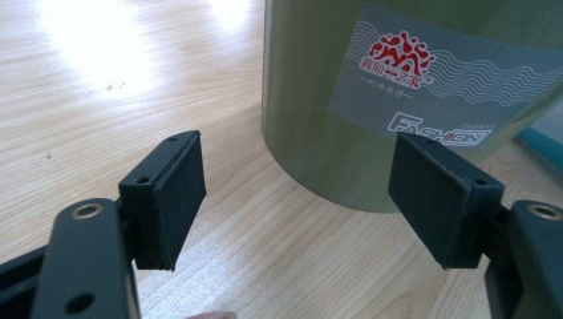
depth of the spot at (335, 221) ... 18.9 cm
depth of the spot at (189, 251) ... 16.1 cm
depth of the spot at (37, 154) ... 18.7 cm
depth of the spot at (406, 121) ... 12.9 cm
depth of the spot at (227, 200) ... 18.7 cm
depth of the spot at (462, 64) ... 10.4 cm
